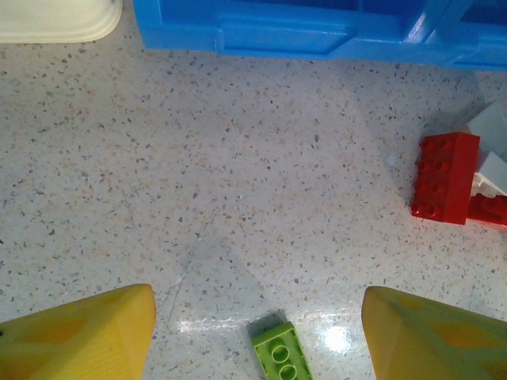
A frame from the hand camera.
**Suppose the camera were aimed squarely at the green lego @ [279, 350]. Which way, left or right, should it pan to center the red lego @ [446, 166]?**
right

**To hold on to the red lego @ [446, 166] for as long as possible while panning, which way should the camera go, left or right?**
right

